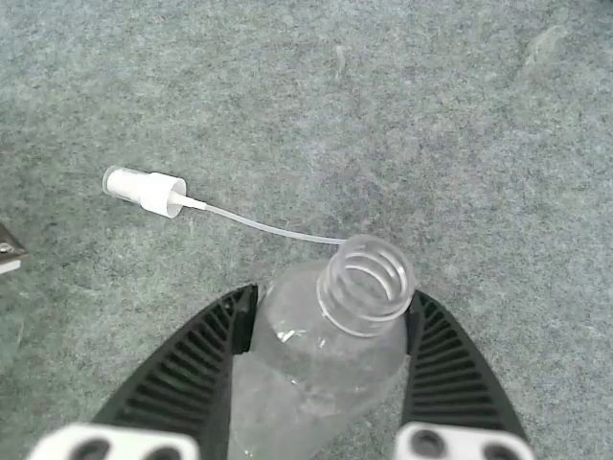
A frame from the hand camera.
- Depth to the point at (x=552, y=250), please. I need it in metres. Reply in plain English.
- The distance between the lens and the point at (x=552, y=250) is 0.275 m.
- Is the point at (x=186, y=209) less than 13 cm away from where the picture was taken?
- no
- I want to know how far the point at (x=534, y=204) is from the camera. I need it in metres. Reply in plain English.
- The estimated depth of the point at (x=534, y=204) from the camera is 0.287 m.
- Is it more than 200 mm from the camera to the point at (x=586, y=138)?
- yes
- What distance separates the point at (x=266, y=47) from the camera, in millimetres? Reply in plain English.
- Along the camera's viewing axis, the point at (x=266, y=47) is 331 mm out.
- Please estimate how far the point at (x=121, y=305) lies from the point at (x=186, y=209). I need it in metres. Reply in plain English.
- The distance separating the point at (x=121, y=305) and the point at (x=186, y=209) is roughly 0.067 m.
